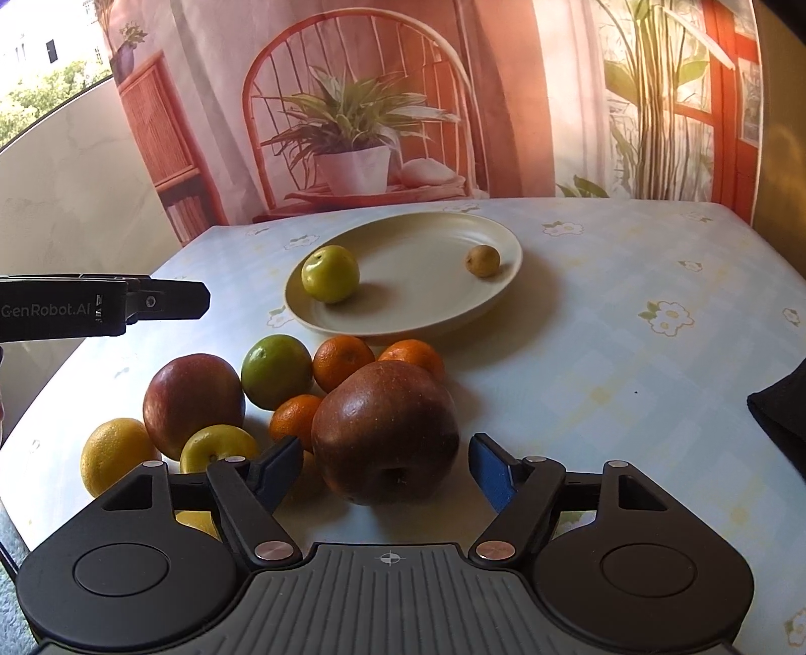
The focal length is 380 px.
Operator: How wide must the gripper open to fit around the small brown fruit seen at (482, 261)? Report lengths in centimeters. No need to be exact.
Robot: To fit around the small brown fruit seen at (482, 261), the fingers should spread 3 centimeters.
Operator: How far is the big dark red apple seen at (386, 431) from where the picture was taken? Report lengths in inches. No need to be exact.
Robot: The camera is separated from the big dark red apple seen at (386, 431) by 5 inches.
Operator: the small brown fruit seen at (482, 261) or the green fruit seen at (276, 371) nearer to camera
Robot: Depth-wise, of the small brown fruit seen at (482, 261) and the green fruit seen at (276, 371), the nearer is the green fruit.
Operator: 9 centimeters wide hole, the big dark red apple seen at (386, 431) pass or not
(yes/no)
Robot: Yes.
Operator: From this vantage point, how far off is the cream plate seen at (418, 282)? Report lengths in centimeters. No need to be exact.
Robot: The estimated depth of the cream plate seen at (418, 282) from the camera is 30 centimeters.
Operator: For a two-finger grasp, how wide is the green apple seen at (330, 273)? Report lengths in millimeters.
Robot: The span of the green apple seen at (330, 273) from edge to edge is 47 millimeters.
